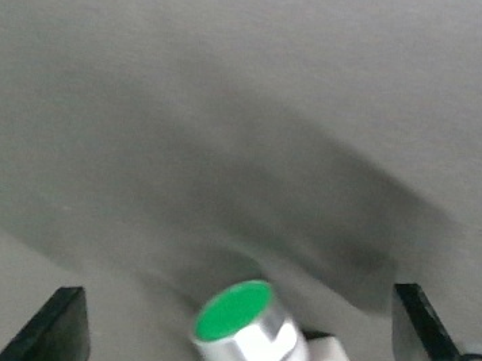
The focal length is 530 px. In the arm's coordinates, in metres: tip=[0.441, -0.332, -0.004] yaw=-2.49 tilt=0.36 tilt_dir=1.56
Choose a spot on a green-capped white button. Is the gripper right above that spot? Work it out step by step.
Green-capped white button: at (245, 326)
Spot straight below the gripper: (241, 320)
Offset right in the image ~ 0.007 m
Offset up in the image ~ 0.015 m
Image right, in the arm's axes = (cos(yaw), sin(yaw)) = (cos(-2.49), sin(-2.49)) = (-0.795, -0.606)
Image up, in the arm's axes = (-sin(yaw), cos(yaw)) = (0.606, -0.795)
Move = offset right * image right + offset up * image up = 0.007 * (-0.795, -0.606) + 0.015 * (0.606, -0.795) = (0.004, -0.016) m
Target = tip + move = (0.441, -0.332) + (0.004, -0.016) = (0.445, -0.348) m
Distance to move = sqrt(0.004**2 + (-0.016)**2) = 0.016 m
Lined up (within 0.02 m)? 0.016 < 0.02, so yes
